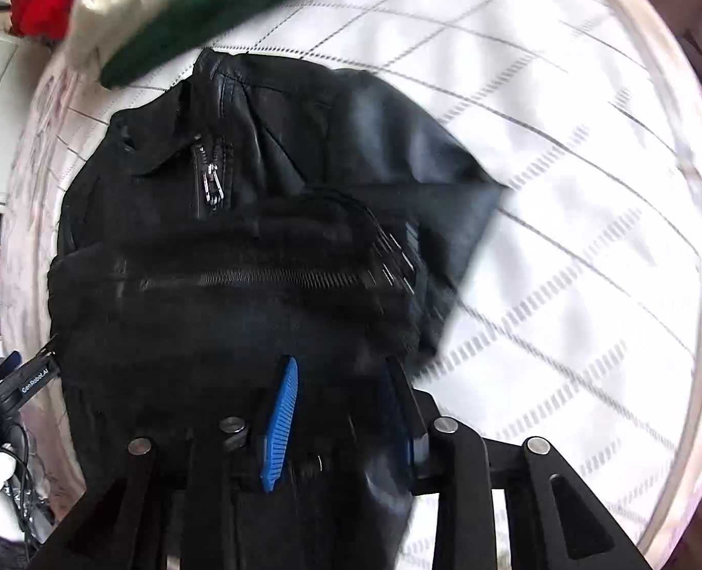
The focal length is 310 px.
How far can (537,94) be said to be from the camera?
0.151 metres

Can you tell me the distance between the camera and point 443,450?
0.071 metres

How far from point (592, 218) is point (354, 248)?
134mm

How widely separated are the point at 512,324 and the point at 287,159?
153 millimetres

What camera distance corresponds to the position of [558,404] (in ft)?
0.452

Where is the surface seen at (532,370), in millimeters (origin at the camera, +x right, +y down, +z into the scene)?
(96, 45, 144)

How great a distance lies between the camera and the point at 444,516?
0.163 feet

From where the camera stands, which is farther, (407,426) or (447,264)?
(447,264)

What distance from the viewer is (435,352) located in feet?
0.519

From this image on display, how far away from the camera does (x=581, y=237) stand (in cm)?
13.8

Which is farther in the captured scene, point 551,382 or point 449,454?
point 551,382

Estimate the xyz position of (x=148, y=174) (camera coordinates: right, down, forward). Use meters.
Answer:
(-0.160, -0.089, 0.203)

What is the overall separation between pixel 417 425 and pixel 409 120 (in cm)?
14.8

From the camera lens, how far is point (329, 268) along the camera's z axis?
0.142m

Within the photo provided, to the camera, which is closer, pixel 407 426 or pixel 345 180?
pixel 407 426

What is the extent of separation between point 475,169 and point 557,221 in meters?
0.054

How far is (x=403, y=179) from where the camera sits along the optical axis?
0.489ft

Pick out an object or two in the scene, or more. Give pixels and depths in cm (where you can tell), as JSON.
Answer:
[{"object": "green garment", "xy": [218, 15]}, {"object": "quilted bed cover", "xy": [570, 193], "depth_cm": 14.0}]
